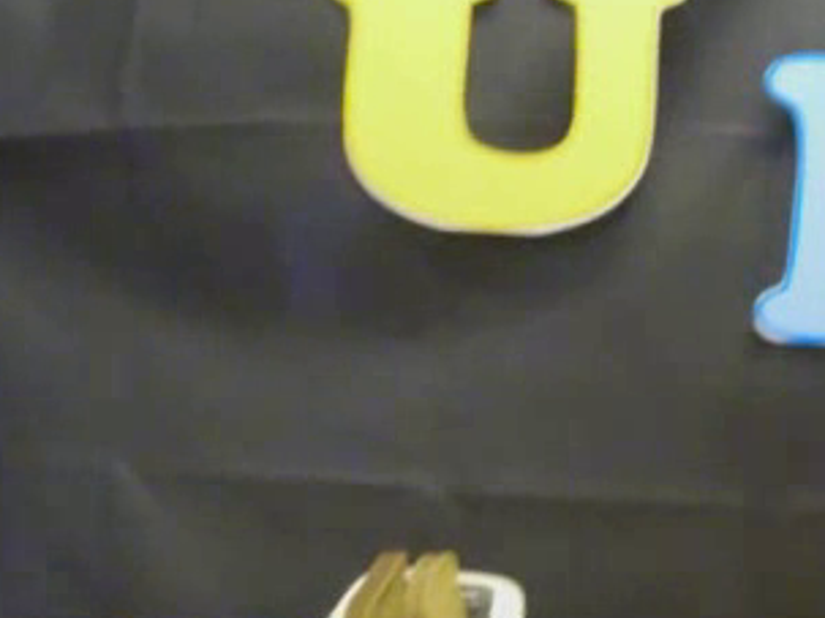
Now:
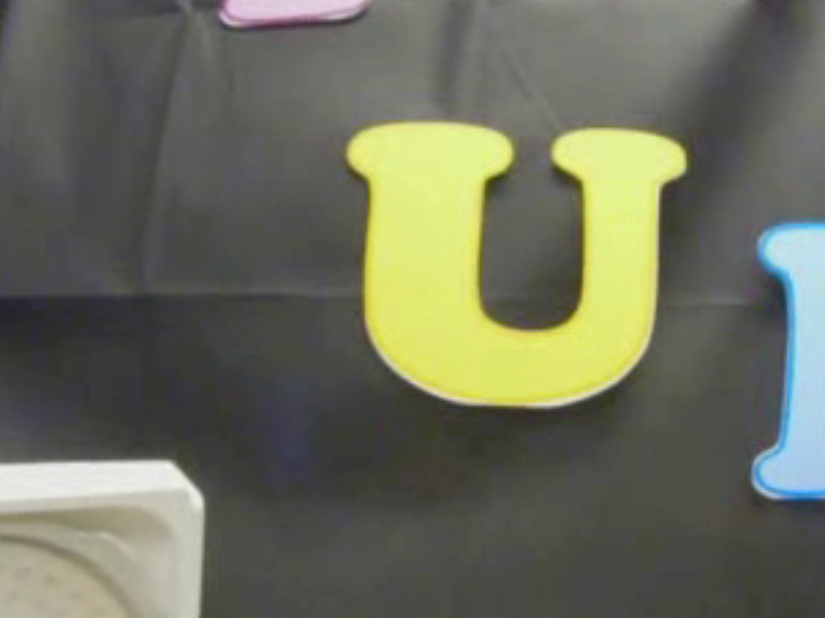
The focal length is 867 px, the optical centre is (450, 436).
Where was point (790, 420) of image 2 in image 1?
[797, 258]
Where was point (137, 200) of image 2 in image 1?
[118, 40]
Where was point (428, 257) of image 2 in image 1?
[411, 79]
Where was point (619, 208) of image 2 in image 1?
[615, 31]
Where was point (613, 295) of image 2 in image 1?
[608, 118]
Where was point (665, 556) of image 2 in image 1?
[658, 402]
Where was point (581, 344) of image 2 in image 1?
[572, 167]
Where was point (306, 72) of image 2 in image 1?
out of view
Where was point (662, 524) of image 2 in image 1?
[658, 366]
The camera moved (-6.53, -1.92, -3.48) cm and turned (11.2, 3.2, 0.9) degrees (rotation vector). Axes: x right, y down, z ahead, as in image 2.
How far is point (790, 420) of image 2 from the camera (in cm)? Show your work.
Same point in image 1: (797, 258)
Lens distortion: too large to triangulate
Estimated depth ≈ 85.7 cm
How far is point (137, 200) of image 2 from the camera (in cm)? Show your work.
Same point in image 1: (118, 40)
Lens distortion: too large to triangulate
Estimated depth ≈ 91.8 cm
